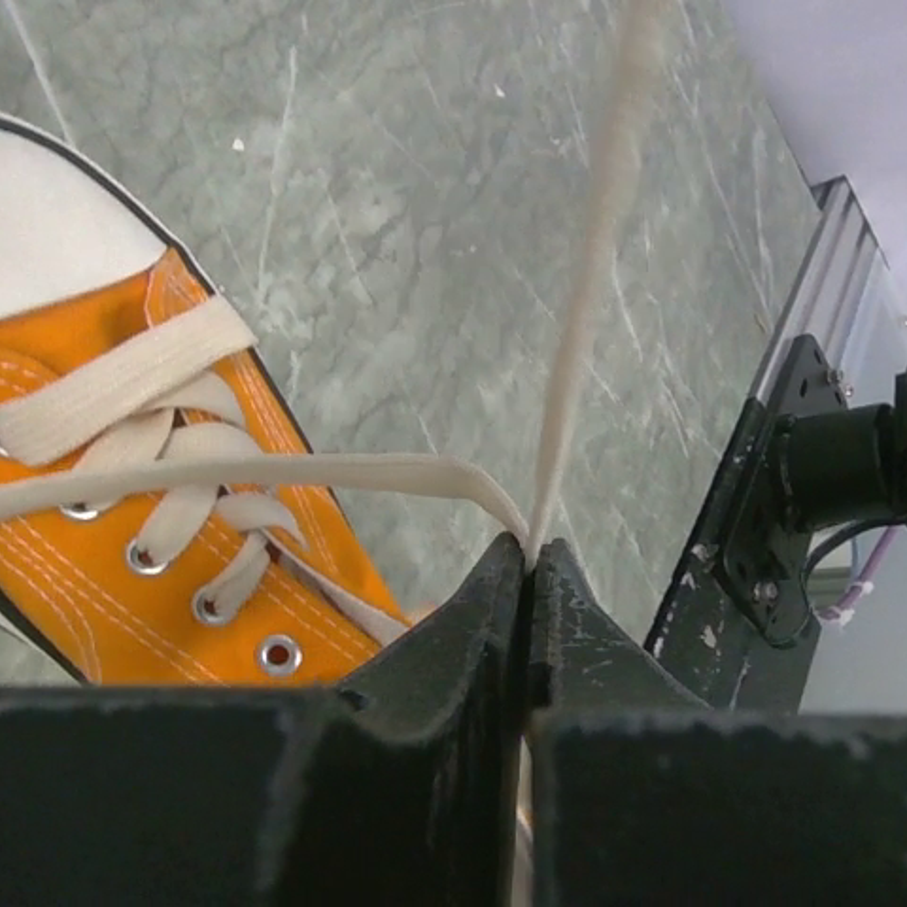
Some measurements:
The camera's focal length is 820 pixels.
Could you estimate how far the lowest eyelet @ [278, 650] is from the fingertips of the gripper, in cm? Return JSON.
Answer: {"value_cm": 7}
does the shoe fall within 20cm of gripper tips
Return JSON.
Answer: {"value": true}
